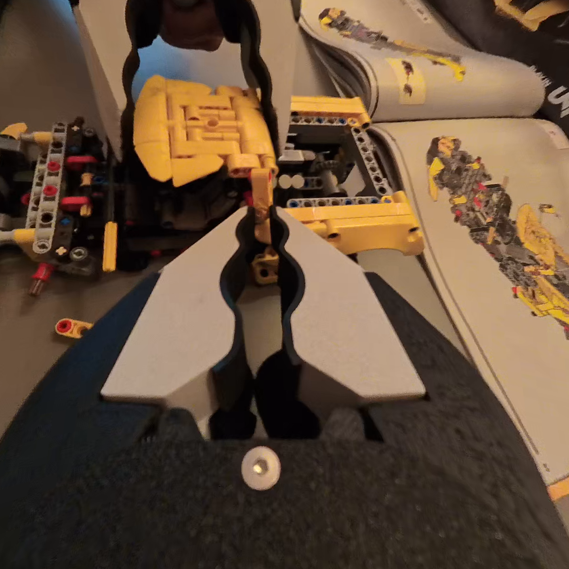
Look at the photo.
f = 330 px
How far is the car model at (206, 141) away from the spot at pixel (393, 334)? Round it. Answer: approximately 11 centimeters
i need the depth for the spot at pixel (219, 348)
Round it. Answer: approximately 7 centimeters
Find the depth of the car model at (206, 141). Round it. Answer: approximately 14 centimeters
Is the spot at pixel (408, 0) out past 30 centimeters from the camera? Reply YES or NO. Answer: YES
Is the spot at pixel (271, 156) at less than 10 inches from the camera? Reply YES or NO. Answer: YES
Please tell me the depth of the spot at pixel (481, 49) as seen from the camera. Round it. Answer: approximately 37 centimeters
